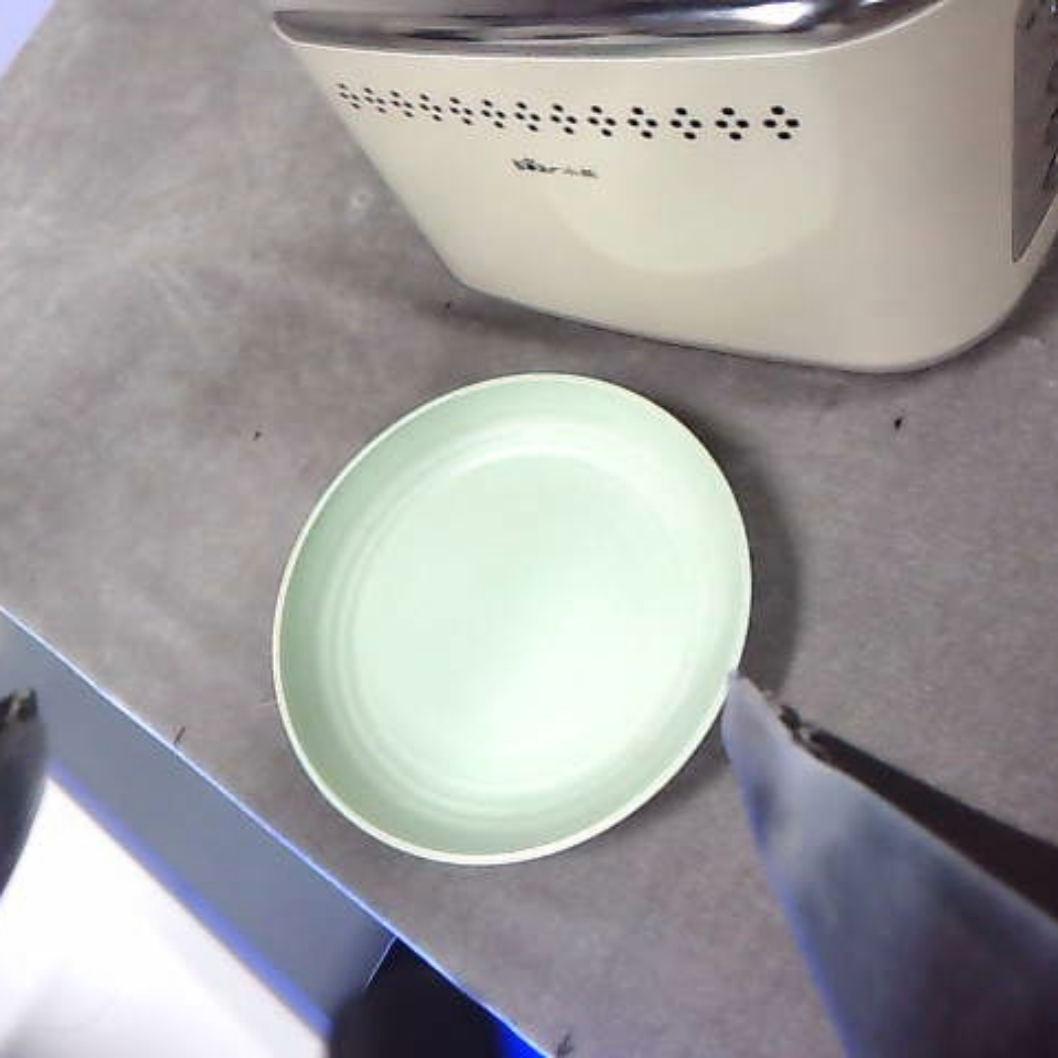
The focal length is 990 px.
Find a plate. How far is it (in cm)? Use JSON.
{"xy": [512, 607], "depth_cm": 39.8}
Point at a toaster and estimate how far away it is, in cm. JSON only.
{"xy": [710, 179], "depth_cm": 29.3}
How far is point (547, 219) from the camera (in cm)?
35.9
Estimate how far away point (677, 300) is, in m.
0.365
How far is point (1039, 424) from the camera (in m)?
0.337
